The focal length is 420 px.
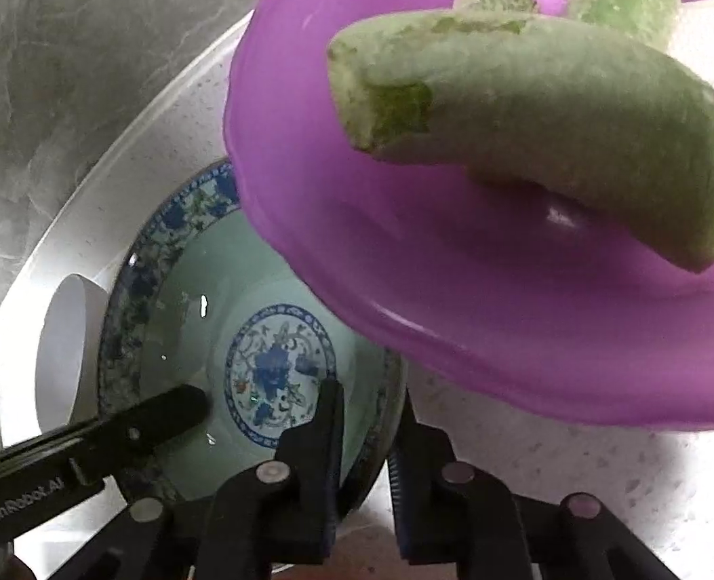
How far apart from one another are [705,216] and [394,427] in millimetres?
86

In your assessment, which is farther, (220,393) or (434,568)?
(220,393)

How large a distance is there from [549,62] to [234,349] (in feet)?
0.53

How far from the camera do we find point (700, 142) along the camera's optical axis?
5.8 cm

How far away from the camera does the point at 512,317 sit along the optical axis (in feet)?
0.20

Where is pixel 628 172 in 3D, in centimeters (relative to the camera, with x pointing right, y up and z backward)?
(5.3, 2.3, -6.6)

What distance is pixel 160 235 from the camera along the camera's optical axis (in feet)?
0.57

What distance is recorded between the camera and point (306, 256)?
0.254 ft

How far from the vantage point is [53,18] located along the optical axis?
132mm

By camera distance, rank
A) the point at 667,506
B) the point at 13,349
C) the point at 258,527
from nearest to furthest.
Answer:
the point at 258,527 → the point at 667,506 → the point at 13,349

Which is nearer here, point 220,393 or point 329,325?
point 329,325

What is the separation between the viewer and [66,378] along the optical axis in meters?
0.24

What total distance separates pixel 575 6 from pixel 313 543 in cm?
15.4

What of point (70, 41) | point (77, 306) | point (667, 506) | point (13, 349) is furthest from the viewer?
point (13, 349)

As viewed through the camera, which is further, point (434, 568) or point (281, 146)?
point (434, 568)

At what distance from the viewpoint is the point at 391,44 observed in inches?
2.69

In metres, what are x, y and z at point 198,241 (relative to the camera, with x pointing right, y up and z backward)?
(-0.070, 0.021, -0.174)

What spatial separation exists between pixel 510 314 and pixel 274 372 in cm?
12.2

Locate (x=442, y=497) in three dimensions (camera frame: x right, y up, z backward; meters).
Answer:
(0.017, -0.042, -0.075)

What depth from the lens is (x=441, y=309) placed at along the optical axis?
63mm

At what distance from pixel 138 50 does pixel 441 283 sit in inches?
8.06

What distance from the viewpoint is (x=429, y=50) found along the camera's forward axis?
0.219 feet

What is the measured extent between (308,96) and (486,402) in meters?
0.11
